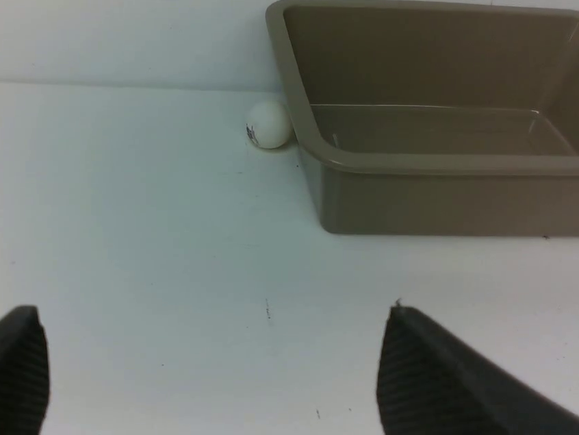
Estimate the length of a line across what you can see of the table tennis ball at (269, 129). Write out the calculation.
True size: about 3.9 cm
Edge pixels: (260, 102), (275, 147)
Apparent size = sqrt((275 - 260)^2 + (147 - 102)^2) = 47 px
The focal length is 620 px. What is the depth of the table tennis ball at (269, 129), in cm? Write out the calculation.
Depth = focal length * true size / apparent size = 620 * 3.9 / 47 = 51.4 cm
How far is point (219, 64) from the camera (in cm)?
57.5
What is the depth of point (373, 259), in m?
0.44
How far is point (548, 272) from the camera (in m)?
0.44
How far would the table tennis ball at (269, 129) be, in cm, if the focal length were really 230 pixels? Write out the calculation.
Depth = focal length * true size / apparent size = 230 * 3.9 / 47 = 19.1 cm
